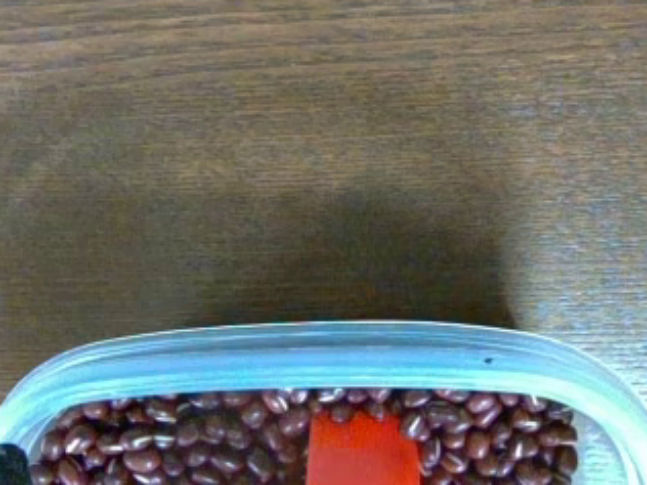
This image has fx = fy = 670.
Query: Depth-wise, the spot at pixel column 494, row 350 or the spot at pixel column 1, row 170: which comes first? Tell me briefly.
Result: Going with the spot at pixel column 494, row 350.
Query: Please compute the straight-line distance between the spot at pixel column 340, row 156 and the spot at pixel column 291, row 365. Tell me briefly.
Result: Close to 8.4 cm.
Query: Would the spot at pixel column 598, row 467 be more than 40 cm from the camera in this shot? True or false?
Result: false
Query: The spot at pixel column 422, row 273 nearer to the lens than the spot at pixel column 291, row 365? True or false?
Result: false
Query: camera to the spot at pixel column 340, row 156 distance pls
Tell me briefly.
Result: About 20.4 cm.
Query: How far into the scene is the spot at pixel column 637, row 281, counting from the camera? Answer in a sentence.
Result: The spot at pixel column 637, row 281 sits about 20.0 cm away.
